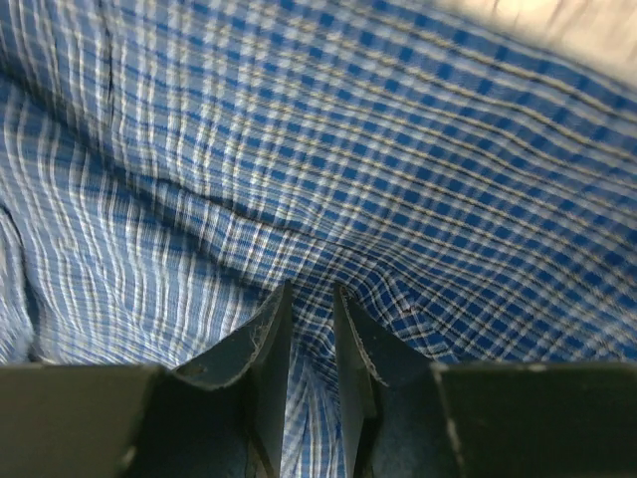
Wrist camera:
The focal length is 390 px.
the surface at (230, 234) to the surface at (68, 192) straight line (centimetres)	6.4
pixel of the cloth	(418, 149)
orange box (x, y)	orange box not visible
